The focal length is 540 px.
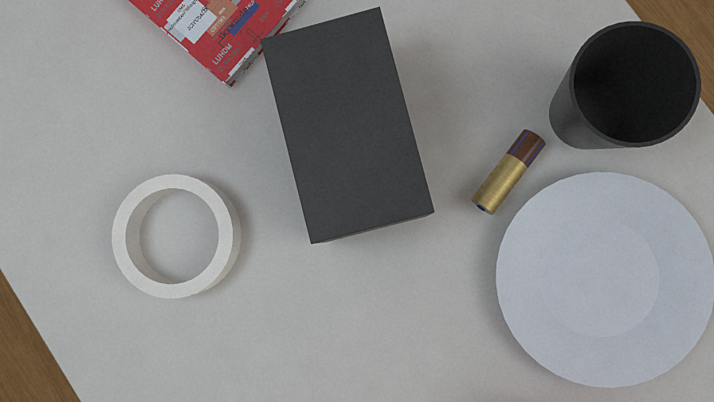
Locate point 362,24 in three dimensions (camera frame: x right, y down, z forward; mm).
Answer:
(4, -119, 362)

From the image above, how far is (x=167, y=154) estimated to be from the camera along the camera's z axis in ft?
1.489

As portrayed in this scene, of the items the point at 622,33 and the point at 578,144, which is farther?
the point at 578,144

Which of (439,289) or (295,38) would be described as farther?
(439,289)

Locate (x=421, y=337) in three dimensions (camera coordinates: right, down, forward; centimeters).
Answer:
(5.2, 11.0, 43.2)

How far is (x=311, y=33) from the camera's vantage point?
0.363 meters

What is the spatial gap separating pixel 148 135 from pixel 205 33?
0.323 feet

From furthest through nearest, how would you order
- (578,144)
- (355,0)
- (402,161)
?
(355,0) > (578,144) > (402,161)

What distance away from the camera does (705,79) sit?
124.3 cm

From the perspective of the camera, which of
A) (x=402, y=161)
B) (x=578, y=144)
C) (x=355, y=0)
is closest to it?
(x=402, y=161)

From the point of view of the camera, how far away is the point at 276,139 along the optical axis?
17.68 inches

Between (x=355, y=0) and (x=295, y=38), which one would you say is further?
(x=355, y=0)

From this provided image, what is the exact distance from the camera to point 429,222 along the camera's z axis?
17.21 inches

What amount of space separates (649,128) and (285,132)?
255 millimetres

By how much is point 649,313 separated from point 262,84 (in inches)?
14.22

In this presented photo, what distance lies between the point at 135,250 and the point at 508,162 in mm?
308

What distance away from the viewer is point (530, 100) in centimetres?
43.8

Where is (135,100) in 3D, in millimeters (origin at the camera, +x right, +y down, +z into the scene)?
(-190, -85, 458)

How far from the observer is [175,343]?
44.3 centimetres

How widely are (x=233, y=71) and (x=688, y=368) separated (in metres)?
0.430

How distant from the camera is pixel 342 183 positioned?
1.167 feet

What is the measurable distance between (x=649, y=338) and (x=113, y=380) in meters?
0.430

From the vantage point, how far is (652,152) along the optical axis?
43.0cm
